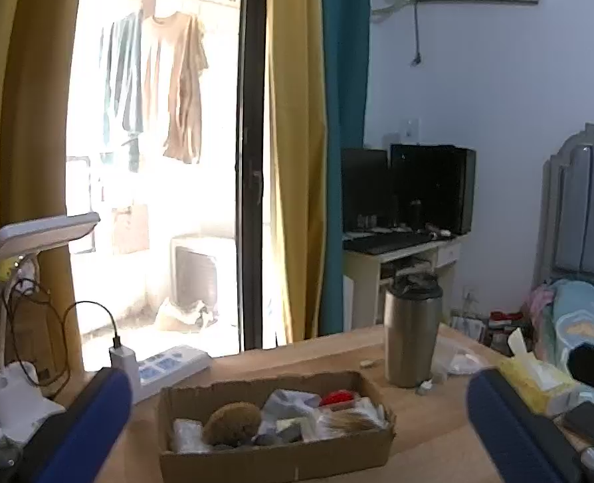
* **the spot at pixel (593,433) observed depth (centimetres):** 40.0
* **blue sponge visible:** NO
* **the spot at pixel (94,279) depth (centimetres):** 215.6
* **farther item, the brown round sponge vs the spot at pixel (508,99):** spot at pixel (508,99)
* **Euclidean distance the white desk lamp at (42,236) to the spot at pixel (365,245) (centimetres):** 137.8
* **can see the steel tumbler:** YES
